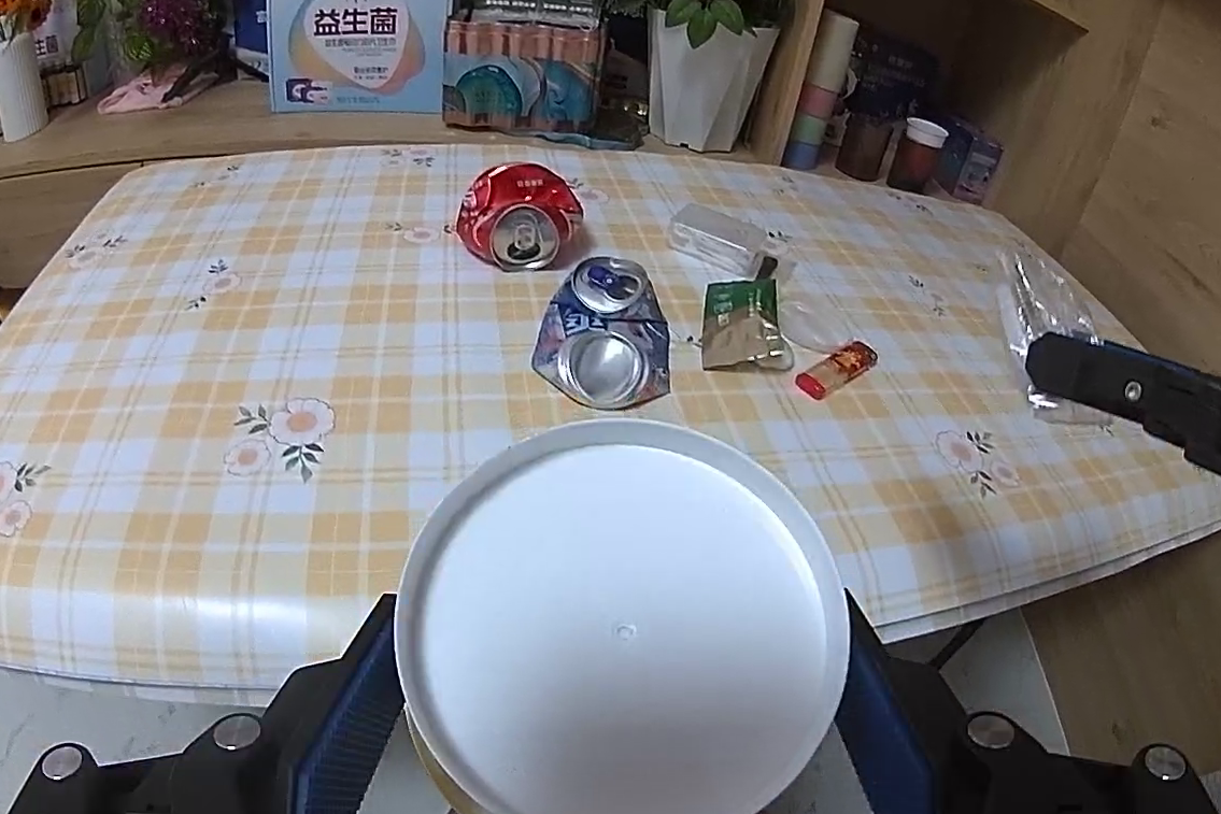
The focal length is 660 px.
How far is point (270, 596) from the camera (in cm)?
26.7
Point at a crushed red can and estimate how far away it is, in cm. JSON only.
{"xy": [522, 212], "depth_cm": 45.8}
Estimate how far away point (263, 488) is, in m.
0.309
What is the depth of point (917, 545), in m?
0.350
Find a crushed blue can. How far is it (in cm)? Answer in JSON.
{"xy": [600, 353], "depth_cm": 39.9}
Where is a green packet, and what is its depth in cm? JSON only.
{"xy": [743, 333], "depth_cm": 43.6}
